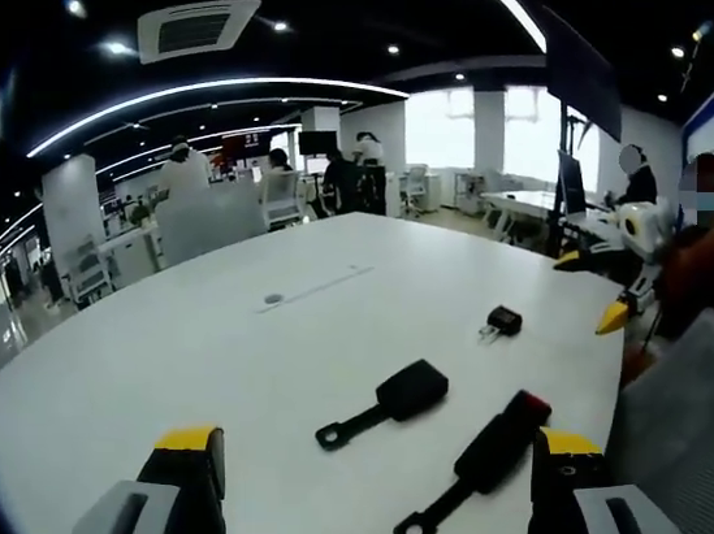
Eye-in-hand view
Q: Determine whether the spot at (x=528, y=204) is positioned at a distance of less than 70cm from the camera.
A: Nope.
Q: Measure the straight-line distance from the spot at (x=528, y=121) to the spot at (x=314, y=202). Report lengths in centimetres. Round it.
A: Straight line: 361cm.
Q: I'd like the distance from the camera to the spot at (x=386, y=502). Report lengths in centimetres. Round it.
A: It's 18cm away.
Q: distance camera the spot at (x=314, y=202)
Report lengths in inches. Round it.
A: Looks like 147in.
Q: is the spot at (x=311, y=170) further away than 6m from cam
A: Nope.
